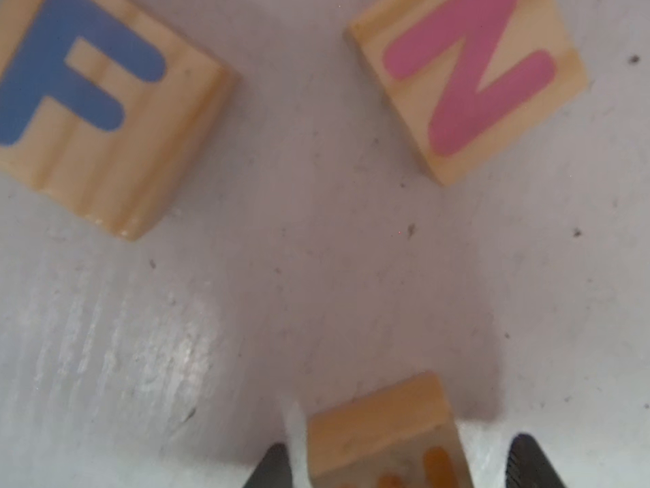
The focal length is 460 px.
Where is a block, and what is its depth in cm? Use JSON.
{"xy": [90, 99], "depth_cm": 6.7}
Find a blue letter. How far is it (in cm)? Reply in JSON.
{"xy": [72, 18], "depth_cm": 6.4}
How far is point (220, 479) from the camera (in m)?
0.101
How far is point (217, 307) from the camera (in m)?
0.092
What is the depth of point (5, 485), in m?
0.094
